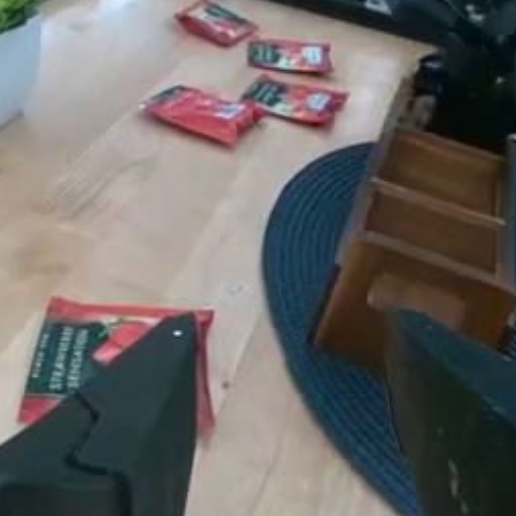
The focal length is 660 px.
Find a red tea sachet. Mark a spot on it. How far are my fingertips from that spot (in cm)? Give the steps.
Where the fingertips would meet: at (287, 327), depth ≈ 11.0 cm
Red tea sachet: at (298, 102), depth ≈ 51.8 cm
Forward = object depth - fingertip depth = 51.8 - 11.0 = 40.8 cm
Right of the fingertips ≈ 4.7 cm
Down from the fingertips ≈ -10.5 cm
Straight-line distance = sqrt(forward^2 + right^2 + down^2) = sqrt(40.8^2 + 4.7^2 + (-10.5)^2) = 42.4 cm
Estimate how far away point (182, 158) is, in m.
0.43
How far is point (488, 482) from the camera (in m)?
0.07
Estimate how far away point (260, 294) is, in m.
0.34
